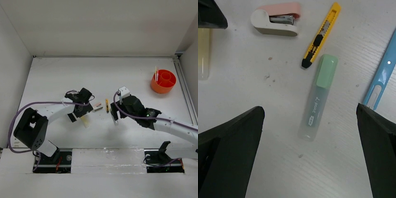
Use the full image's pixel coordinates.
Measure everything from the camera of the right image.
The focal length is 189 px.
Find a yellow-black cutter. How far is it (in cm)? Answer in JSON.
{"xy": [321, 35], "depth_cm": 25.7}
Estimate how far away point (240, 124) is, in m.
0.105
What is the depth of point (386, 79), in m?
0.244
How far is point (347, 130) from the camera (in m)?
0.254
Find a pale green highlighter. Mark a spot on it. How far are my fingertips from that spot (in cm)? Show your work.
Where the fingertips would meet: at (309, 109), depth ~ 14.9 cm
Pale green highlighter: at (317, 96), depth ~ 24.8 cm
Ahead = object depth - fingertip depth = 24.8 - 14.9 = 9.9 cm
Right of the fingertips ~ 0.7 cm
Down from the fingertips ~ -0.5 cm
Straight-line distance = sqrt(ahead**2 + right**2 + down**2) = sqrt(9.9**2 + 0.7**2 + (-0.5)**2) = 9.9 cm
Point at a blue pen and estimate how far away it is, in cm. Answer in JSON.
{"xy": [387, 64], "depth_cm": 24.6}
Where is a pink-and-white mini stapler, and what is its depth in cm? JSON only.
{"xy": [276, 18], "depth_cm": 25.3}
